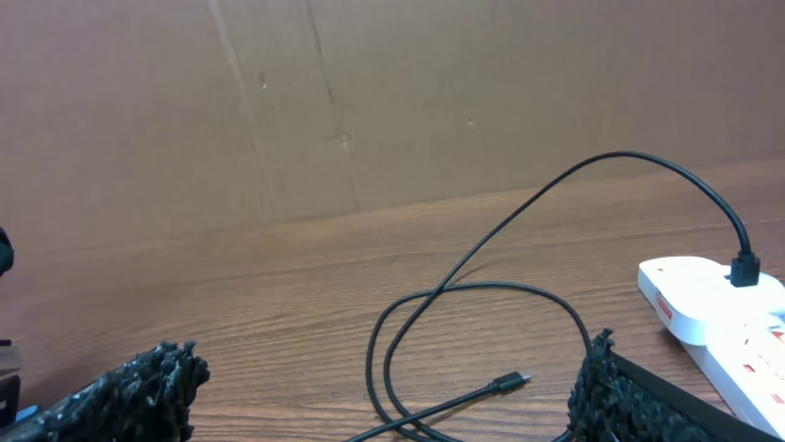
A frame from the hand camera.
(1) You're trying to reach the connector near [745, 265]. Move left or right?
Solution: Right
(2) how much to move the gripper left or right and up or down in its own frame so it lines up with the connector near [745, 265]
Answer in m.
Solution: Right by 0.231 m; down by 0.063 m
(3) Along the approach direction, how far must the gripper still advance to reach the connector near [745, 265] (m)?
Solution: About 0.151 m
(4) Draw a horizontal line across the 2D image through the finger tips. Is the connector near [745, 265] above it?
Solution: Yes
